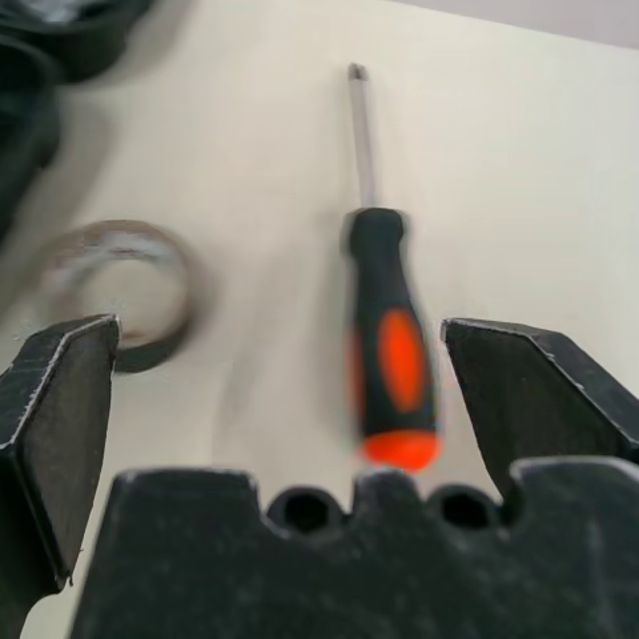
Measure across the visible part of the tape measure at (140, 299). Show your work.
True size ≈ 5.6 cm
Edge pixels: (56, 241), (189, 333)
Size in the image = √((189 - 56)² + (333 - 241)²) = 162 px
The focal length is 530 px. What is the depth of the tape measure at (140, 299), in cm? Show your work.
Depth = focal length × true size / size in the image = 530 × 5.6 / 162 = 18.3 cm
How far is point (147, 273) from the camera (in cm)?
17.9
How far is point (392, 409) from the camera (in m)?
0.155
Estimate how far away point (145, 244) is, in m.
0.184
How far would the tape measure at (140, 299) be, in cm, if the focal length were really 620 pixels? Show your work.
Depth = focal length × true size / size in the image = 620 × 5.6 / 162 = 21.4 cm
